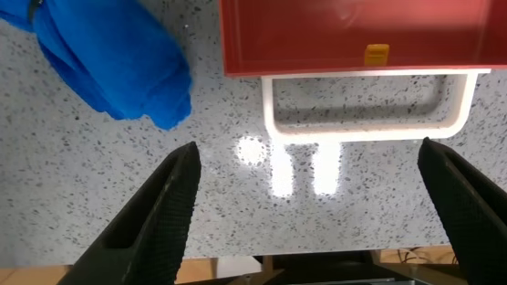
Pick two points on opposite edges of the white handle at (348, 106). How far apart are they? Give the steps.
Actual size ≈ 14.8 cm
Edge pixels: (263, 109), (470, 102)
Apparent size = √((470 − 263)² + (109 − 102)²) = 207 px
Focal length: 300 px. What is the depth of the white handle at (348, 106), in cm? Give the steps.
Distance from the camera = focal length × actual size / apparent size = 300 × 14.8 / 207 = 21.4 cm
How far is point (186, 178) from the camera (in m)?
0.102
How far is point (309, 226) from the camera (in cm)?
28.0
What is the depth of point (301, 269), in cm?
39.9
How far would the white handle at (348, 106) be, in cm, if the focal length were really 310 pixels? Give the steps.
Distance from the camera = focal length × actual size / apparent size = 310 × 14.8 / 207 = 22.2 cm
